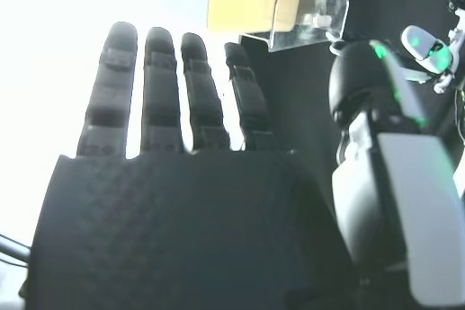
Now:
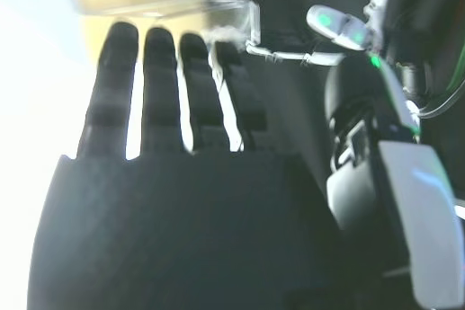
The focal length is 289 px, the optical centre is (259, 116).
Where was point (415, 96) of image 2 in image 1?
out of view
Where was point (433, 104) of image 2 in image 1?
out of view
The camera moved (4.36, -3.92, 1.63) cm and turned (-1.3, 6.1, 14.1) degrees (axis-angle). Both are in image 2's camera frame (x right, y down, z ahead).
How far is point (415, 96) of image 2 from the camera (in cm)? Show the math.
Same point in image 1: out of view, so can't triangulate
Estimated depth ~ 53.2 cm
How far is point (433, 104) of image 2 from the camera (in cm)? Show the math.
Same point in image 1: out of view, so can't triangulate
Estimated depth ~ 55.3 cm
